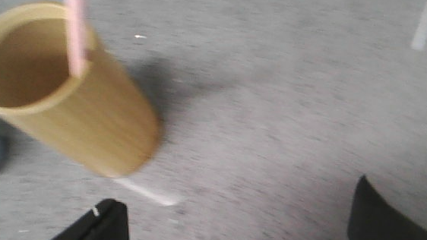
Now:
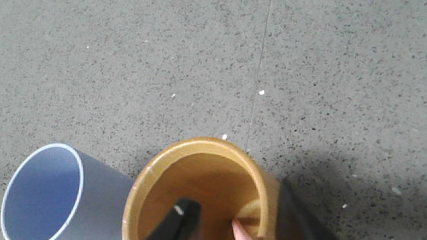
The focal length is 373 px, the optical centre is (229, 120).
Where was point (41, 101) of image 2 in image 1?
out of view
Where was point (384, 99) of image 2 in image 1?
[187, 15]
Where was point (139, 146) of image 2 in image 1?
out of view
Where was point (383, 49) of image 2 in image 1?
out of view
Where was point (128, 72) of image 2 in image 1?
out of view
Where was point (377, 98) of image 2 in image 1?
[182, 15]
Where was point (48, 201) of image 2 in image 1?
out of view
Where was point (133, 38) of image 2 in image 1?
out of view
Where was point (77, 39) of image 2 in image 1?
out of view
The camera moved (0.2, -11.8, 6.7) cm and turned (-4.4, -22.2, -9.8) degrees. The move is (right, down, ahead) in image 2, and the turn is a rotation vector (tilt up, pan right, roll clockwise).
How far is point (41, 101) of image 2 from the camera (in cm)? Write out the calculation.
In image 1: out of view, so can't triangulate
Estimated depth ≈ 49.4 cm
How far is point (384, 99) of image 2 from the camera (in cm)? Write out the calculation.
In image 1: (187, 15)
Lens distortion: small
With the camera's turn undone = (187, 15) rotated by (4.4, 22.2, 9.8) degrees = (357, -15)
Shift in y = -15 - 99 = -114 px
Pixels from centre = -15 - 120 = -135 px
Depth = (focal length * move down - pixels from centre * move ahead) / shift = (373 * (-11.8) - (-135) * 6.7) / (-114) = (-4401.4 - (-904.5)) / (-114) = -3496.9 / (-114) = 30.7 cm
